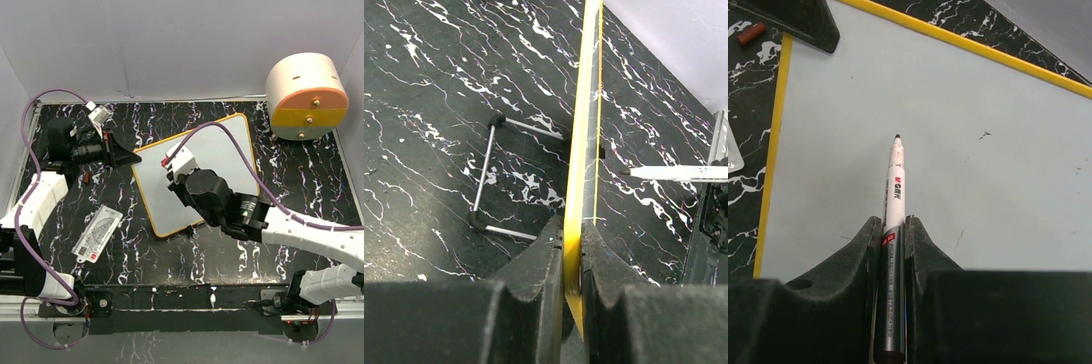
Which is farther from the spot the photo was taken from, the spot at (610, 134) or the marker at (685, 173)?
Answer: The spot at (610, 134)
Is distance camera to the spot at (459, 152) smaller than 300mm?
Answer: No
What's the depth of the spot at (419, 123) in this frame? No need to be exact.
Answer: 382mm
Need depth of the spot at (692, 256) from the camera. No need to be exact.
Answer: 517mm
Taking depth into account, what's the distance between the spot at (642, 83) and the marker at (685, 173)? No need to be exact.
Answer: 514mm
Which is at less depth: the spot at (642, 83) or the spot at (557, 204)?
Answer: The spot at (557, 204)
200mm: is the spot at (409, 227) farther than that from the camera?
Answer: Yes
